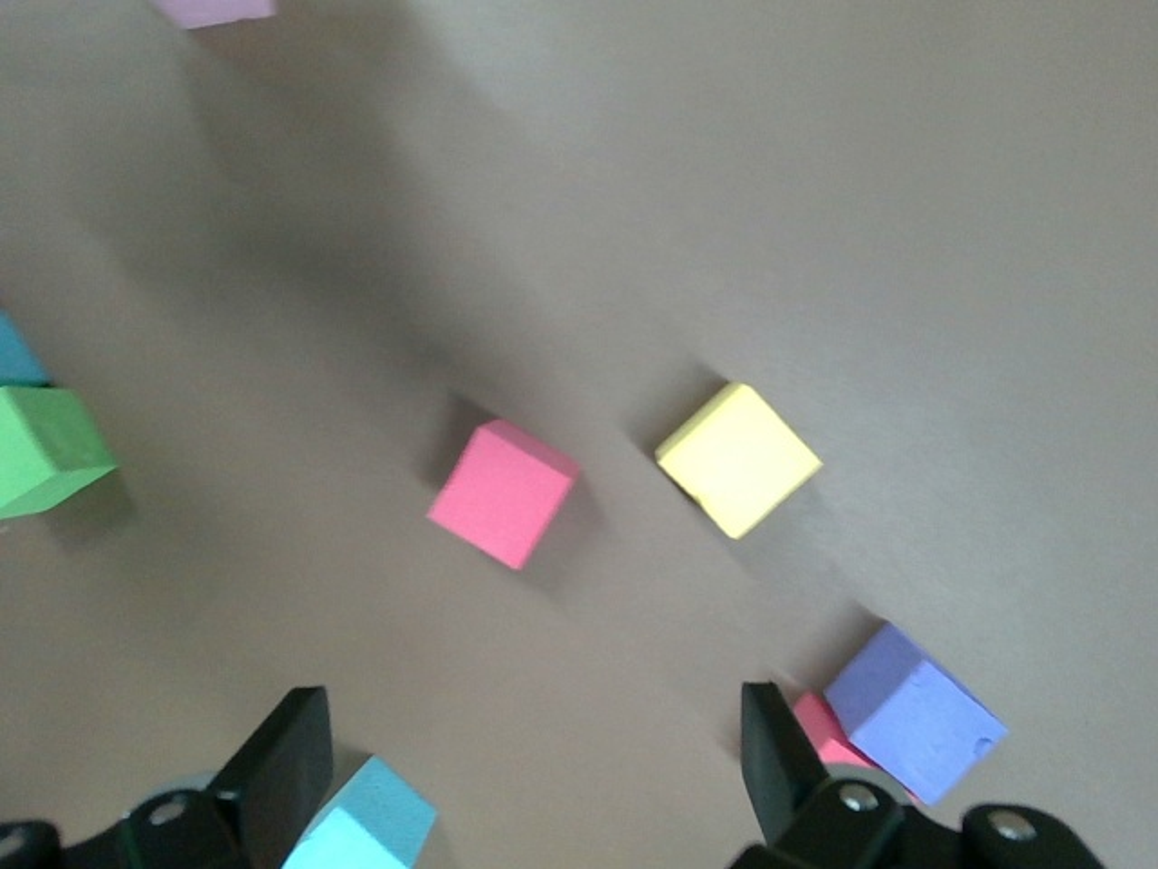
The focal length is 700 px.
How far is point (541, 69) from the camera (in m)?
0.421
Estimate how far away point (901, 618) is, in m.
0.429
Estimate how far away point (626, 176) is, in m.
0.422
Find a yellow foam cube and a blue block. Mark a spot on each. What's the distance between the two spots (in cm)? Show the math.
Yellow foam cube: at (733, 457), depth ~ 37.0 cm
Blue block: at (901, 710), depth ~ 37.7 cm
Offset in the image plane ~ 16.7 cm
Depth offset = 37.7 - 37.0 = 0.7 cm
Distance = sqrt(offset in the image plane**2 + depth offset**2) = sqrt(16.7**2 + 0.7**2) = 16.7 cm
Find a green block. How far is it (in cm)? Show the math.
Location: (55, 453)
Edge pixels: (57, 390), (57, 502)
Apparent size = 502 - 390 = 112 px
Actual size ~ 7.2 cm
Distance from the camera = focal length * actual size / apparent size = 700 * 7.2 / 112 = 45.0 cm
